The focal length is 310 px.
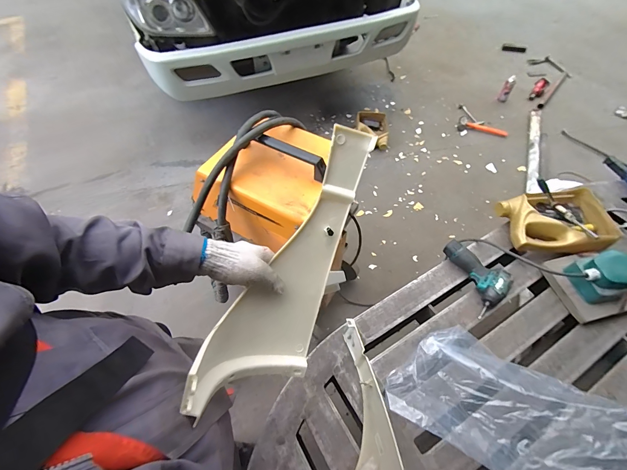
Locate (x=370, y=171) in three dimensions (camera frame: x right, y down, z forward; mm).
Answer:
(356, -396, 1923)

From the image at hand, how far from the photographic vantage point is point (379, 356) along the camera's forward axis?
82.8 centimetres

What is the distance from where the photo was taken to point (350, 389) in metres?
0.786

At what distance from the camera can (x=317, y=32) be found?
1647mm

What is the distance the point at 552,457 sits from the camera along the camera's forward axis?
0.642 metres

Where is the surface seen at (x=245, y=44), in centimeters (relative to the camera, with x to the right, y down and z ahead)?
(-34.4, -96.0, 155.4)

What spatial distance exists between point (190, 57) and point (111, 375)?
63.48 inches

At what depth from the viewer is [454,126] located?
2.151 metres

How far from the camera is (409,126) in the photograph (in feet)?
7.171

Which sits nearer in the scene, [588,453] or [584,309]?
[588,453]

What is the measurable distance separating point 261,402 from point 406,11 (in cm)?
221.2

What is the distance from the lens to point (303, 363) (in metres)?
0.506

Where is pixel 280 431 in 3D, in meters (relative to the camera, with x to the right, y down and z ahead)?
(-0.080, 0.470, 0.735)

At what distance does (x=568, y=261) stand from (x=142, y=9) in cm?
192.7

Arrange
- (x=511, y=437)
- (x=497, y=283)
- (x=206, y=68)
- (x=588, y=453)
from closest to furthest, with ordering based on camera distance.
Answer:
(x=588, y=453) < (x=511, y=437) < (x=497, y=283) < (x=206, y=68)

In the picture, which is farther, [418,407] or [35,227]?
[418,407]

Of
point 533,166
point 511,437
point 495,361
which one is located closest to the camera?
point 511,437

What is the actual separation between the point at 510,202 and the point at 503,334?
430mm

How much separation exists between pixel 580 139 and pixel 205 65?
240.4 cm

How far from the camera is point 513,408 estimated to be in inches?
26.20

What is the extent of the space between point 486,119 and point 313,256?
2.253 m

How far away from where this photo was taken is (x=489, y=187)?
1.845 metres

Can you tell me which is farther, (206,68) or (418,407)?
(206,68)
